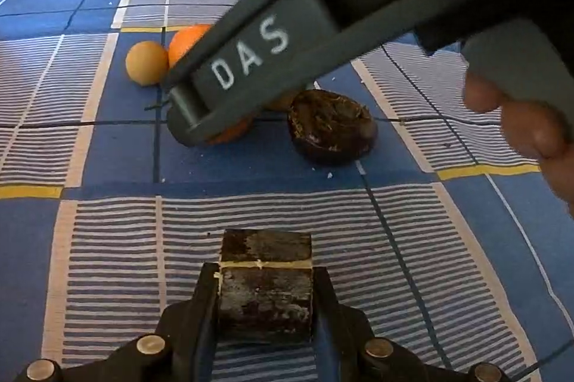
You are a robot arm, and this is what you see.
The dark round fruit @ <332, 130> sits 0.163 meters from the camera.
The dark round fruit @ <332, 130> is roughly 0.043 meters across.
